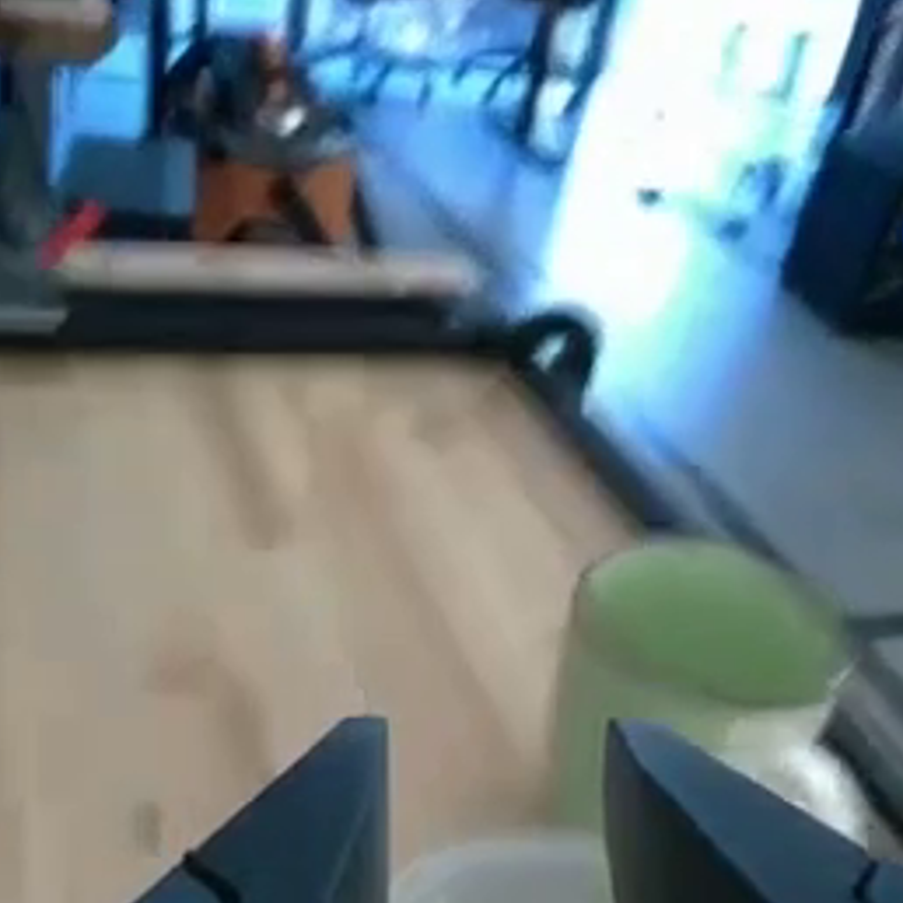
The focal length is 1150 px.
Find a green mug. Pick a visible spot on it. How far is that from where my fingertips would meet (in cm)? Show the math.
Where the fingertips would meet: at (524, 781), depth ≈ 10.9 cm
Green mug: at (705, 649), depth ≈ 38.3 cm
Forward = object depth − fingertip depth = 38.3 − 10.9 = 27.4 cm
Right of the fingertips ≈ 8.7 cm
Down from the fingertips ≈ 0.3 cm
Total distance = √(forward² + right² + down²) = √(27.4² + 8.7² + 0.3²) = 28.7 cm
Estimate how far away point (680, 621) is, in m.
0.390
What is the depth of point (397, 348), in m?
0.747
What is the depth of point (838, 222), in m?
3.539
